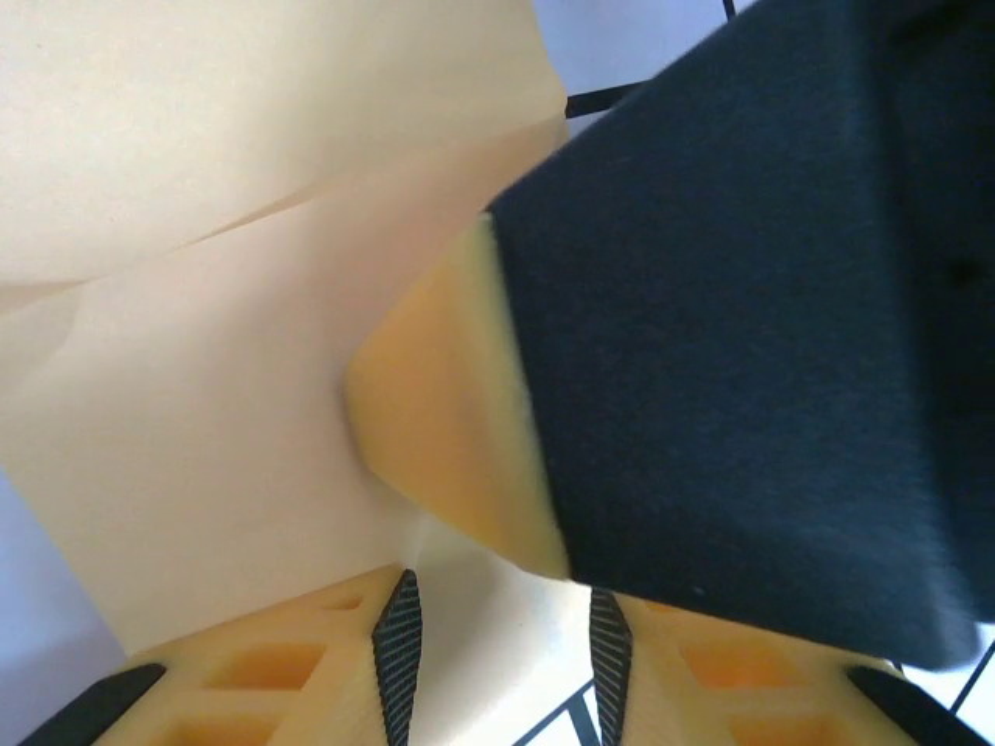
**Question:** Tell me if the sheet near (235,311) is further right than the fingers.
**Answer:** no

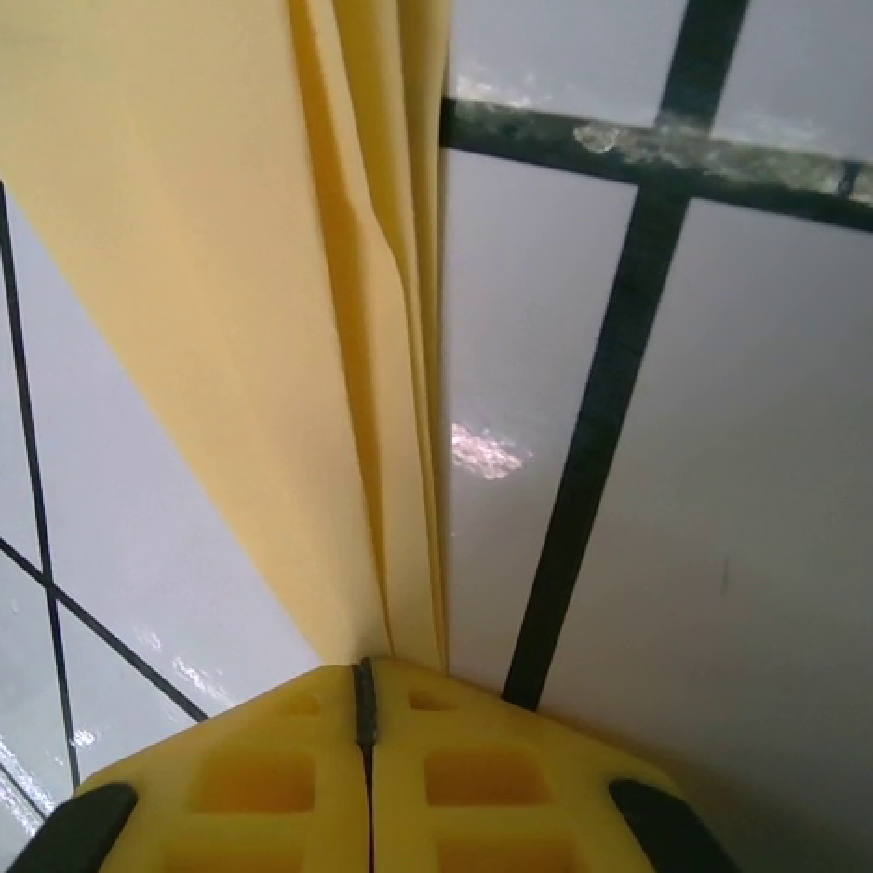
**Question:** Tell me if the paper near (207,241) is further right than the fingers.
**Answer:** no

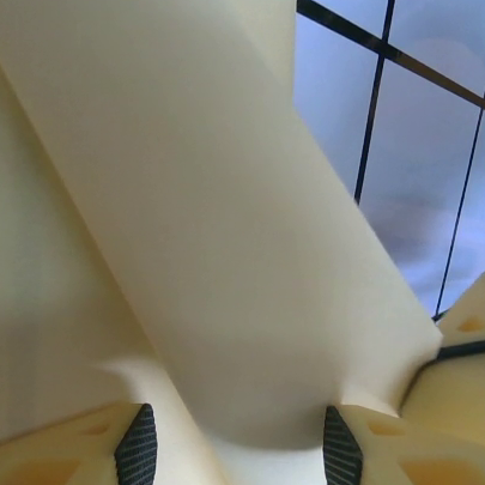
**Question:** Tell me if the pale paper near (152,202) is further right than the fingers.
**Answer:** no

